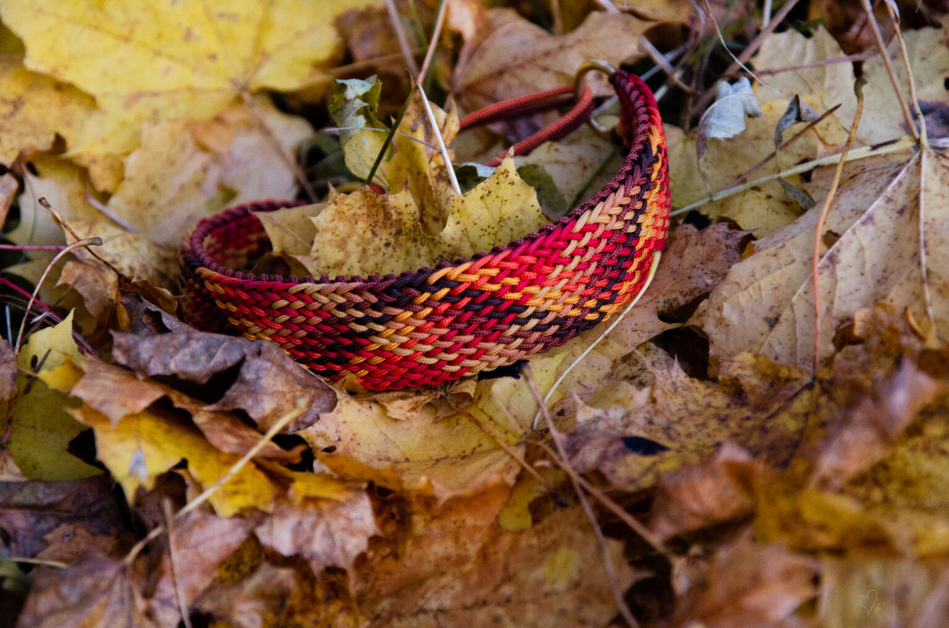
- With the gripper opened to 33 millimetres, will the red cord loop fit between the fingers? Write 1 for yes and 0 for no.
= 1
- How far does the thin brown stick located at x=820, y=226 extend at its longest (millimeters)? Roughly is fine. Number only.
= 90
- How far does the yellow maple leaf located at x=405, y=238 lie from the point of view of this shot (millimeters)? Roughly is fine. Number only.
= 283
